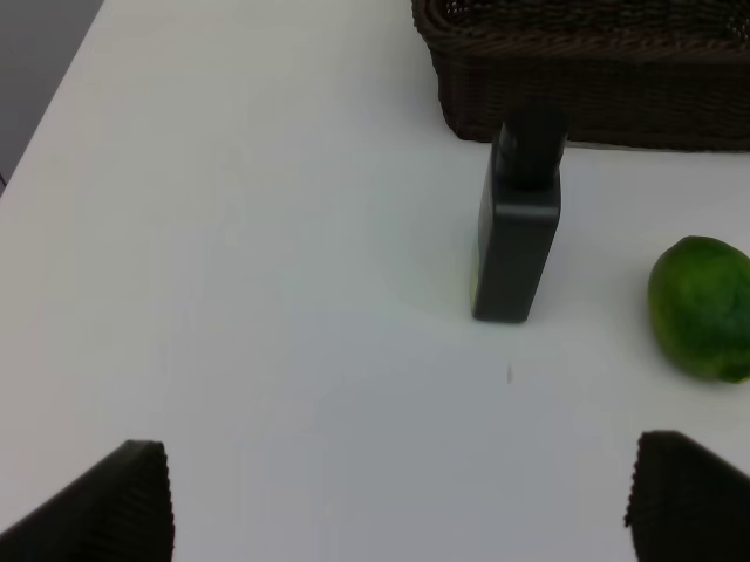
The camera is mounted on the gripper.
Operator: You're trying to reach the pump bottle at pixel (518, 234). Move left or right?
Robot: right
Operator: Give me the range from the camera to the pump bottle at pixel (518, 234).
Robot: approx. 0.357 m
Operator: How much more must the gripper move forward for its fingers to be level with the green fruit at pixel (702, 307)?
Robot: approx. 0.243 m
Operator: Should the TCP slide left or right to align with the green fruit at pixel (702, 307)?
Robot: right
